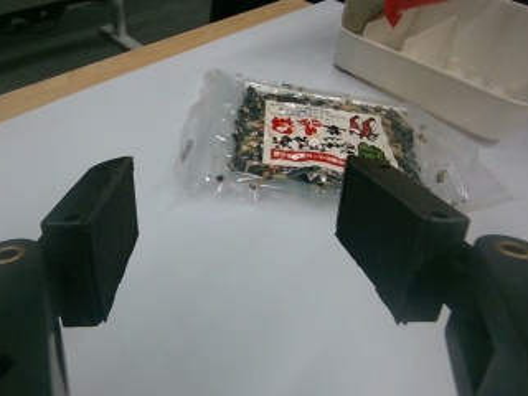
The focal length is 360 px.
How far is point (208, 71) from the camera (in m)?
0.42
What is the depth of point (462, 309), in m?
0.07
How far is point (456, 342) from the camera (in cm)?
7.1
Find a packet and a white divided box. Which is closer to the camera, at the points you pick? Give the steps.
Packet: at (271, 137), depth ≈ 33.0 cm
White divided box: at (469, 56), depth ≈ 45.0 cm
Compare the depths: 33.0 < 45.0
Answer: packet
